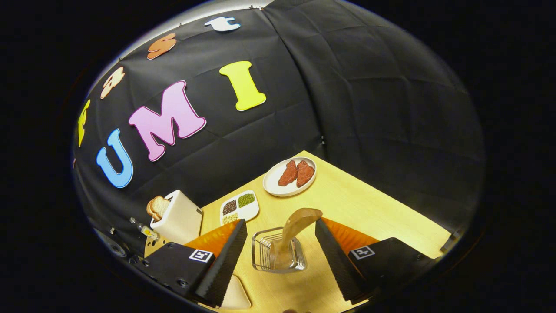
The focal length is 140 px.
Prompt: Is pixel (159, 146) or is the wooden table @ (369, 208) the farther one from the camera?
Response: Pixel (159, 146) lies farther out.

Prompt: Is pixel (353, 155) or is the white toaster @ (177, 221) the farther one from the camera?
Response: Pixel (353, 155) lies farther out.

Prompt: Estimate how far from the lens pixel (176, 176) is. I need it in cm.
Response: 53.0 centimeters, roughly.

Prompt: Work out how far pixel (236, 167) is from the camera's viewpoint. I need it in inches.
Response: I'd estimate 26.6 inches.

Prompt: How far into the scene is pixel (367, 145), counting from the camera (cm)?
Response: Looks like 66.2 centimeters.

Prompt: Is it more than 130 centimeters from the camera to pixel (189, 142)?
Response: No

